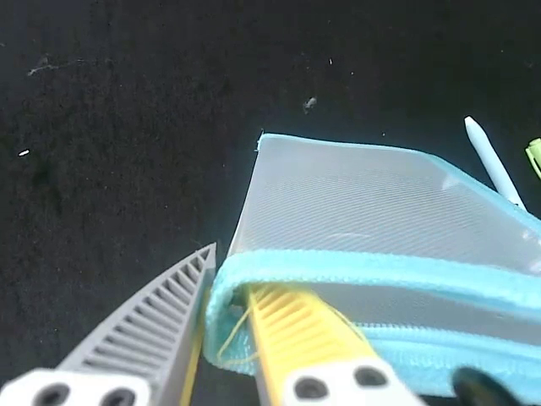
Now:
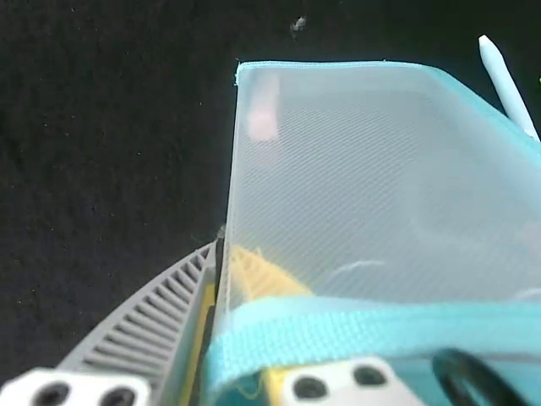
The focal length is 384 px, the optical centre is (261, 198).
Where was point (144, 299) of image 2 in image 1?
on the gripper
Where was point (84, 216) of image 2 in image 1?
[112, 261]
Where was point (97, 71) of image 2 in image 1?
[137, 135]
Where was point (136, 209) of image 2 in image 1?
[159, 255]
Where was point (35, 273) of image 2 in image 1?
[61, 312]
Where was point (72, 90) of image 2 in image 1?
[114, 149]
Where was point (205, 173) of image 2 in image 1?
[224, 226]
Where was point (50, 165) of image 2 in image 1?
[87, 213]
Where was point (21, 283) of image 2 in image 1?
[46, 321]
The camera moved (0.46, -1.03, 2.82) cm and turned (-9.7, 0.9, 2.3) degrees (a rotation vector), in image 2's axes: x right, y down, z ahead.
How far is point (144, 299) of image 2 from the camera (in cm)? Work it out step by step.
In image 1: it moves with the camera, so can't triangulate
Depth by eye ~ 10.0 cm
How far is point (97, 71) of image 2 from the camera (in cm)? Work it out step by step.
In image 1: (137, 135)
Lens distortion: small
Without the rotation = (137, 135) rotated by (9.7, -0.9, -2.3) degrees = (121, 71)
Disparity in x = 121 - 97 = 24 px
Pixels from centre = 121 - 261 = -140 px
Depth = (focal length * move right - pixels from centre * move ahead) / disparity = (384 * 0.46 - (-140) * 2.82) / 24 = (176.64 - (-394.8)) / 24 = 571.44 / 24 = 23.8 cm
